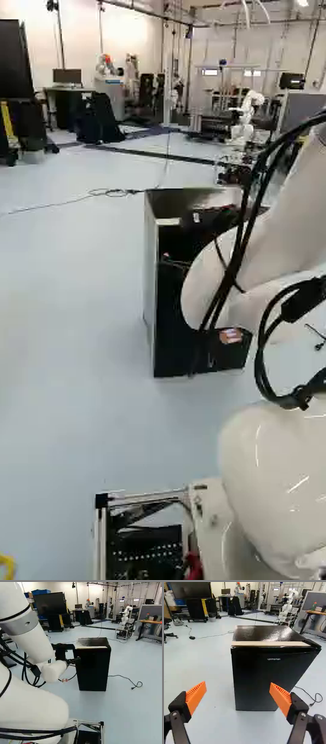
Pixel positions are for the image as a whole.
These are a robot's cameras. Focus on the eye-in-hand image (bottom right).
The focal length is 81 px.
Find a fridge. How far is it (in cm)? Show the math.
Position in the image: (265, 676)
Opposite edges: (232, 668), (307, 668)
Size in the image = 307 - 232 = 75 px
True size ≈ 46.2 cm
Depth = focal length × true size / size in the image = 81 × 46.2 / 75 = 49.9 cm
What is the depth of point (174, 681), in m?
1.203
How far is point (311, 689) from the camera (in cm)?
115.0
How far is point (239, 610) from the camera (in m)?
4.972
